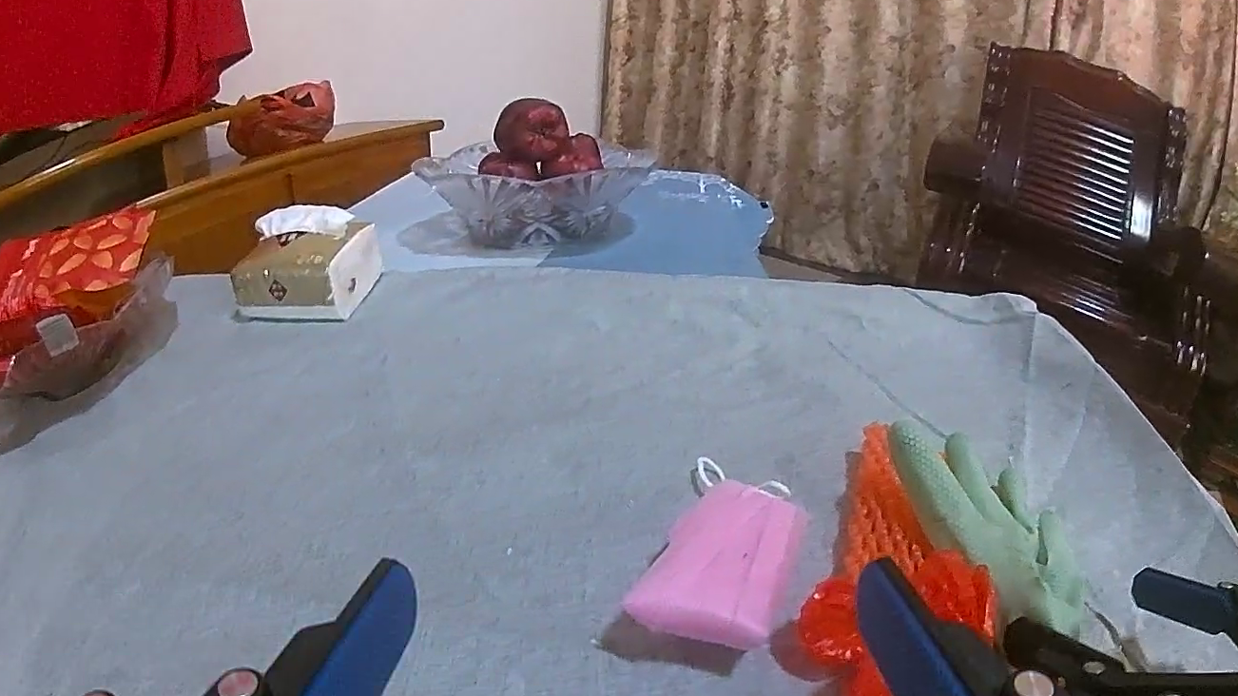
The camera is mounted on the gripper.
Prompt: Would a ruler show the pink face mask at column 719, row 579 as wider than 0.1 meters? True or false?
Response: False

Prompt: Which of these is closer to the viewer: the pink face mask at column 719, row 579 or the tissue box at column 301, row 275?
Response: pink face mask

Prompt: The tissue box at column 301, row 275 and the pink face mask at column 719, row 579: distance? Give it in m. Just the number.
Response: 0.396

